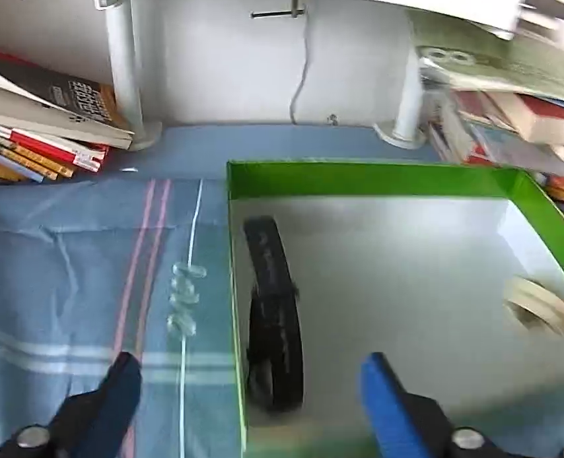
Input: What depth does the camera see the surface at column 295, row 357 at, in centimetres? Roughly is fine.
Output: 21 cm
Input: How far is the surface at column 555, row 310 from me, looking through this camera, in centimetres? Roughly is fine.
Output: 26 cm
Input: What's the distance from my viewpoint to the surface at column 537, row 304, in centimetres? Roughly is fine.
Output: 27 cm
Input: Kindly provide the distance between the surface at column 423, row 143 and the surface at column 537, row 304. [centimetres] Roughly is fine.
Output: 29 cm
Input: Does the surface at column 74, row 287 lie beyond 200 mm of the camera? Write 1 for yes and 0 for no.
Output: 1
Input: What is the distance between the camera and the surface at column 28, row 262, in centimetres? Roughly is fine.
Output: 30 cm
